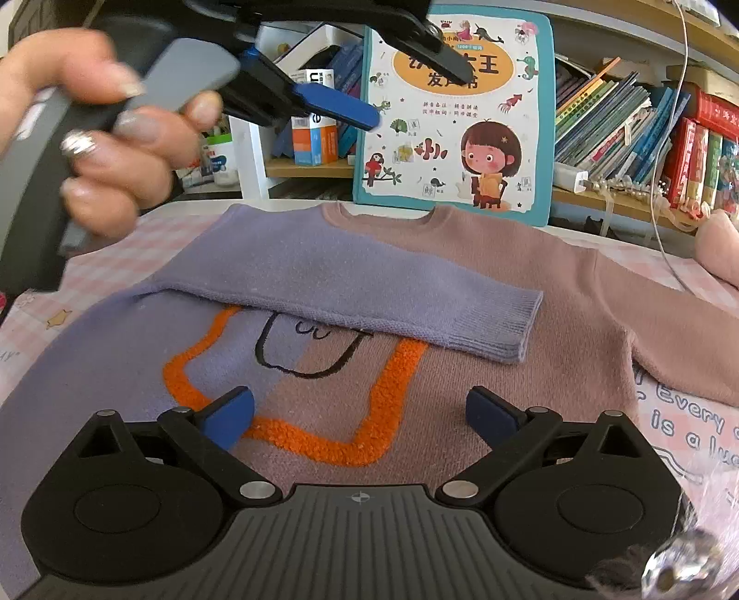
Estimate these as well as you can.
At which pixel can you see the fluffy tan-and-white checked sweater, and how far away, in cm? The camera can't see the fluffy tan-and-white checked sweater from here.
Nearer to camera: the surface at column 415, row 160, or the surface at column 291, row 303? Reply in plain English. Comparing the surface at column 415, row 160 and the surface at column 291, row 303, the smaller distance from the camera belongs to the surface at column 291, row 303.
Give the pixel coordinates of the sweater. column 485, row 259
